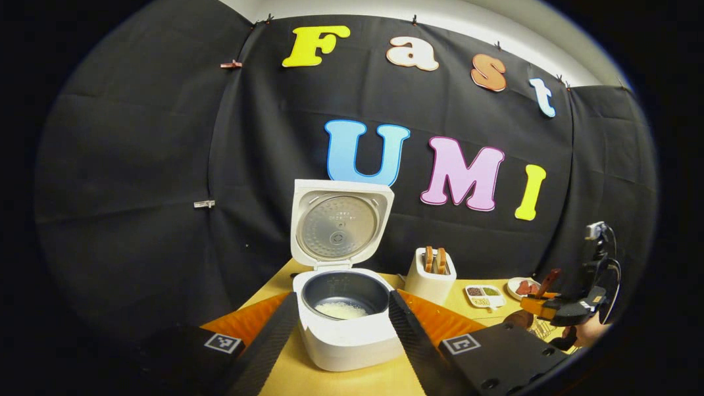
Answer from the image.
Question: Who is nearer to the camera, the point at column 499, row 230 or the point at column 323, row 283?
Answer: I'd say the point at column 323, row 283.

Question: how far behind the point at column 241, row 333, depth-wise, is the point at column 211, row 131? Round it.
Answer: by 65cm

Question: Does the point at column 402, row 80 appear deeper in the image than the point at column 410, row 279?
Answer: yep

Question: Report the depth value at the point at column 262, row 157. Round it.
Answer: The point at column 262, row 157 sits about 79cm away.

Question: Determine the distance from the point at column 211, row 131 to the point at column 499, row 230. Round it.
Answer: Best guess: 140cm.

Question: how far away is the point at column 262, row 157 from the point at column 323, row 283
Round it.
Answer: About 61cm.

